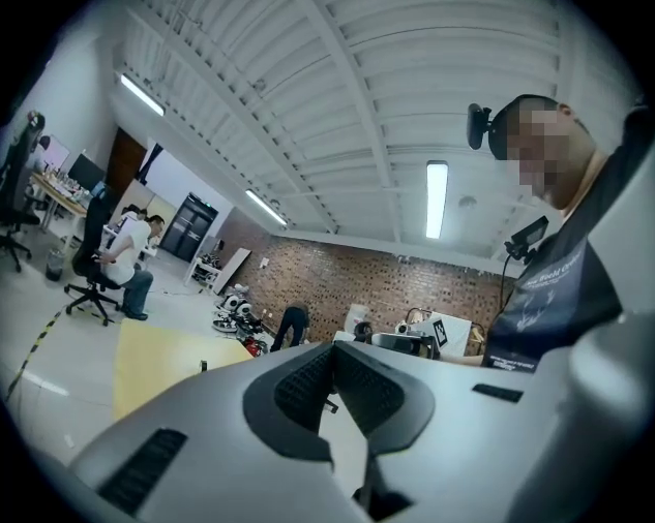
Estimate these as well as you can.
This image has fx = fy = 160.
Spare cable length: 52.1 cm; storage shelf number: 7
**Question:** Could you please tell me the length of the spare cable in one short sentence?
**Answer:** The spare cable is 52.1 cm long.

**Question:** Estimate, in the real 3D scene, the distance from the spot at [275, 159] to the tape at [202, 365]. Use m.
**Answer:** Estimated: 2.52 m.

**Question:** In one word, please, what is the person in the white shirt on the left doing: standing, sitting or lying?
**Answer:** Sitting

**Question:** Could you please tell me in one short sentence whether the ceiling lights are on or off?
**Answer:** The ceiling lights are on.

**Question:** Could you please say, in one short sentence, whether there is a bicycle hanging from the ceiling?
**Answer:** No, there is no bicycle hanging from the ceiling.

